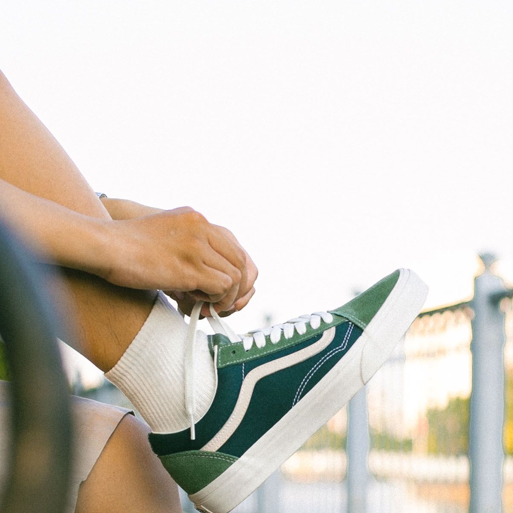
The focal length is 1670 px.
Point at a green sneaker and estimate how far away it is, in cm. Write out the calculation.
Pixel: (282, 389)
Opposite edges: (174, 479), (416, 276)
Size in the image = √((416 - 174)² + (479 - 276)²) = 316 px
True size ≈ 27.1 cm
Distance = focal length · true size / size in the image = 1670 · 27.1 / 316 = 143.2 cm
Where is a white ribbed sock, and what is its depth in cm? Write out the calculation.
Pixel: (164, 371)
Opposite edges: (159, 292), (169, 430)
Size in the image = √((169 - 159)² + (430 - 292)²) = 138 px
True size ≈ 11.5 cm
Distance = focal length · true size / size in the image = 1670 · 11.5 / 138 = 139.2 cm
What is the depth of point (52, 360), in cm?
91.4
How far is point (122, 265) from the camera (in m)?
1.298
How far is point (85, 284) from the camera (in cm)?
133.1
